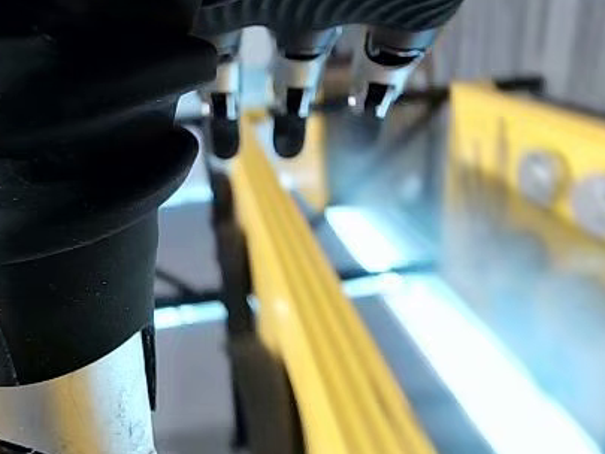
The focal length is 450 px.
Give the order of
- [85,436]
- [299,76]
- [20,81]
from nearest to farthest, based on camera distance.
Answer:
[20,81] → [85,436] → [299,76]

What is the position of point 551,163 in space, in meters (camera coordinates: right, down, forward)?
(0.398, -0.105, 0.802)

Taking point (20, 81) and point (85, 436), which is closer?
point (20, 81)

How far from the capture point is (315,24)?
10.0cm

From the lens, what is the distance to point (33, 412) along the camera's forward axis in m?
0.067

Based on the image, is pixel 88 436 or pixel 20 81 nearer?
pixel 20 81

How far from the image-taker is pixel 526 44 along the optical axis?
104.4cm

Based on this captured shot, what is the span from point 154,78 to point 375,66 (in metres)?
0.112

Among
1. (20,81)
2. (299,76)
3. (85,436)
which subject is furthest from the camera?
(299,76)

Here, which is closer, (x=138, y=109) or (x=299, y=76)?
(x=138, y=109)

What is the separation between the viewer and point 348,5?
94mm

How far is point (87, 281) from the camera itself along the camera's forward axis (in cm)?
6.1

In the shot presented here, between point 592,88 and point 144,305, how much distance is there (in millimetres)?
1065

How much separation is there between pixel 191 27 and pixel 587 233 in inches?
32.66

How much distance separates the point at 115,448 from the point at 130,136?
5.9 centimetres

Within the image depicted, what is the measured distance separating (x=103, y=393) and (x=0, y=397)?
0.052 ft

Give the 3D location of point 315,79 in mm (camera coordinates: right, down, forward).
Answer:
(5, -54, 166)

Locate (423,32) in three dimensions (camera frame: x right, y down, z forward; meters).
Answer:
(0.030, -0.049, 0.117)

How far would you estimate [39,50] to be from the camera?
4.3 centimetres

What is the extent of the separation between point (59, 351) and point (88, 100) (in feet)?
0.131

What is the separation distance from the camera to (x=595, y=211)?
74.3 cm

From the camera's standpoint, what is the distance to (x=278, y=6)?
0.090 metres

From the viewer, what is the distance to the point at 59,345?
0.064 metres
